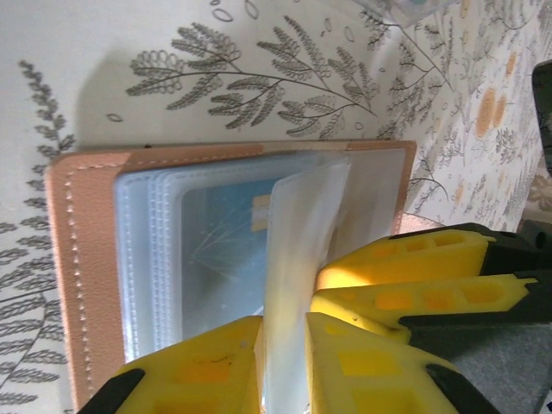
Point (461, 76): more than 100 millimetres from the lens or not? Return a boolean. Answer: True
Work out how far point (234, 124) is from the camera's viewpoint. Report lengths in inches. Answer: ~3.9 inches
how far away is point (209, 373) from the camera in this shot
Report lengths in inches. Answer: ~2.8 inches
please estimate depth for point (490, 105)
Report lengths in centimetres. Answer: ~27.2 centimetres
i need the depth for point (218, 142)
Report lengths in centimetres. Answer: ~9.8 centimetres
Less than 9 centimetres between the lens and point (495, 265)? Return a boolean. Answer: False
